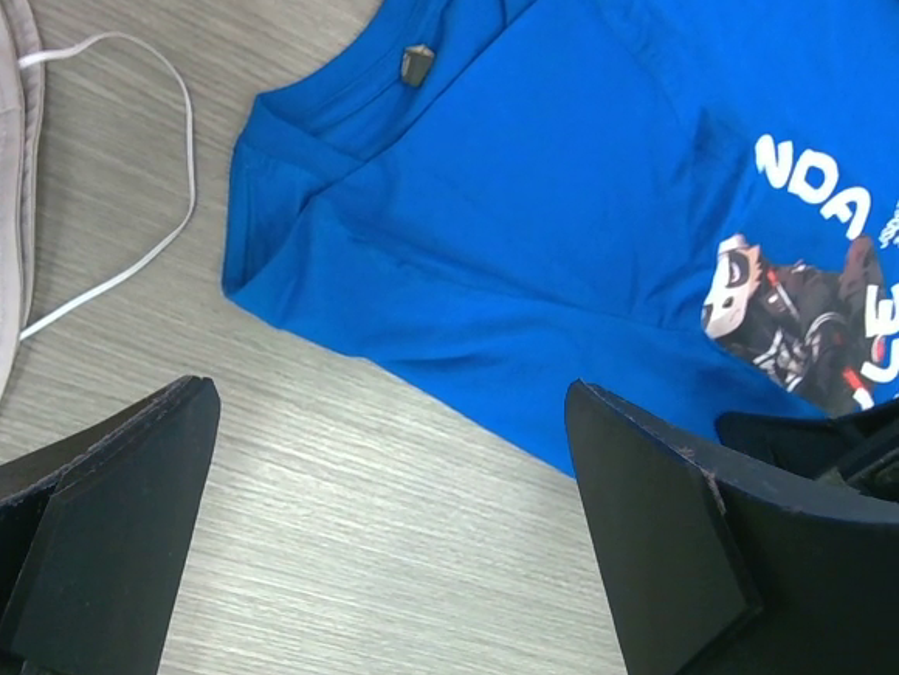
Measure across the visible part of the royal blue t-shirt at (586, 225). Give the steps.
Real size ≈ 23.4 cm
Opposite edges: (487, 425), (684, 30)
Apparent size = √((684 − 487)² + (425 − 30)²) = 441 px
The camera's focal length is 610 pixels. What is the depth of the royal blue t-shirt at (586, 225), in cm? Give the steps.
Depth = focal length × real size / apparent size = 610 × 23.4 / 441 = 32.4 cm
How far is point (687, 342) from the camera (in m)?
0.332
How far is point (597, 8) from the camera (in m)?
0.308
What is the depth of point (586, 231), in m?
0.314
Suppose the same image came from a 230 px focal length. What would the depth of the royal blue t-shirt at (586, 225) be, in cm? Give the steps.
Depth = focal length × real size / apparent size = 230 × 23.4 / 441 = 12.2 cm
